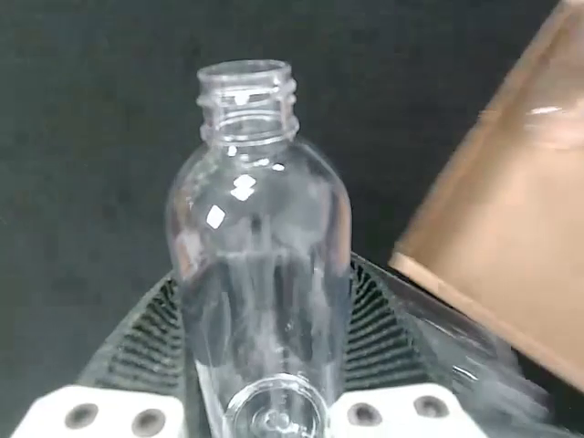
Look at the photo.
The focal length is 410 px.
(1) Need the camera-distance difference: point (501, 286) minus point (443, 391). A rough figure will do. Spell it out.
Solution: one hundred twenty-two millimetres
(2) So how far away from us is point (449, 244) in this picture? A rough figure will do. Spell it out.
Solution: two hundred twenty-three millimetres
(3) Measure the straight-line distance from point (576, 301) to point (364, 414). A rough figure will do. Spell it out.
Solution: one hundred seventy-three millimetres
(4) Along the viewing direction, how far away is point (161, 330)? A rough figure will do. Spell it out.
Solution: one hundred sixteen millimetres
